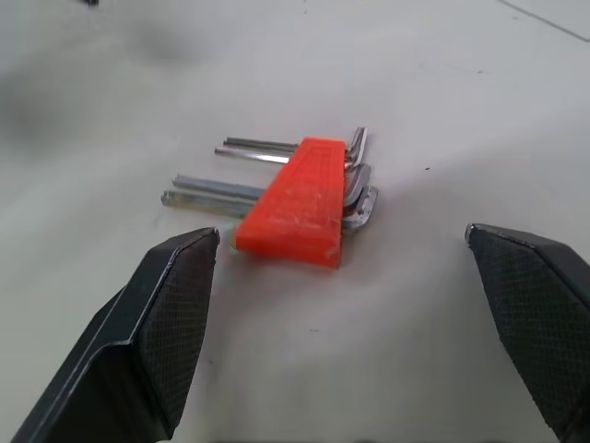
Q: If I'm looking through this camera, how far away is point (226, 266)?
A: approx. 10.4 centimetres
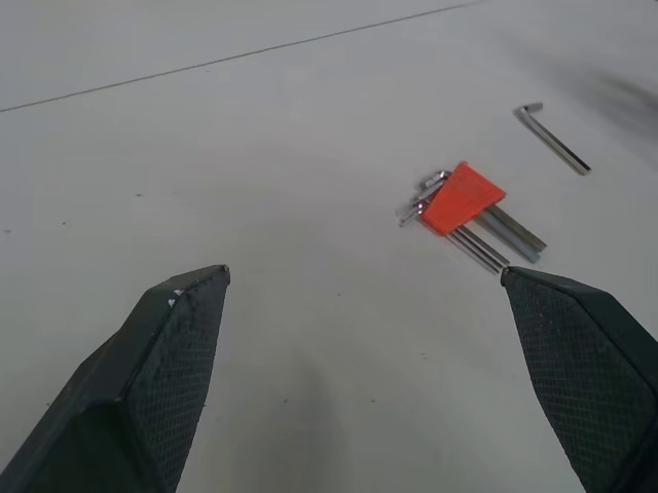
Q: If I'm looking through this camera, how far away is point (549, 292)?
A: approx. 8.1 centimetres
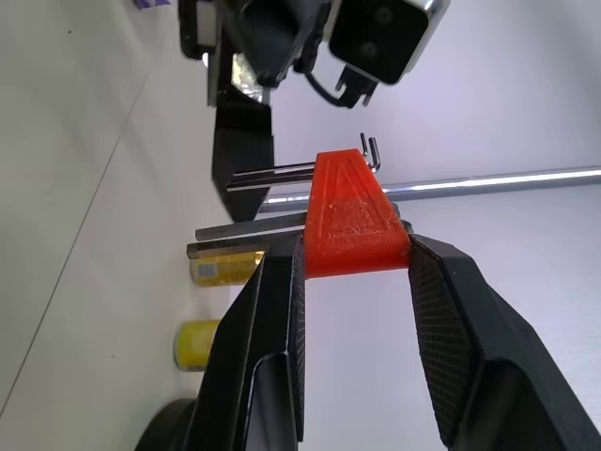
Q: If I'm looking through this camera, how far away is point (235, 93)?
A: approx. 17.1 centimetres
